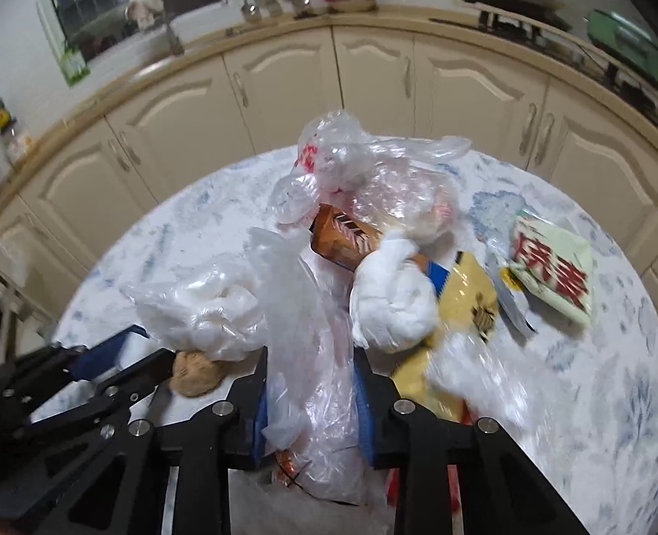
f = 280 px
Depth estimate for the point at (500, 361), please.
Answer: 9.1 cm.
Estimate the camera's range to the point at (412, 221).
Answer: Estimated at 13.6 cm.
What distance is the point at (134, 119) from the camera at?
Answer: The depth is 62.8 cm.
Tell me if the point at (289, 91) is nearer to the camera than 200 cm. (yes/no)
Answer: yes
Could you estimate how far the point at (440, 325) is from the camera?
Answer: About 10.0 cm.
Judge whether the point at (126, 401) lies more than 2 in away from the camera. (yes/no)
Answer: yes
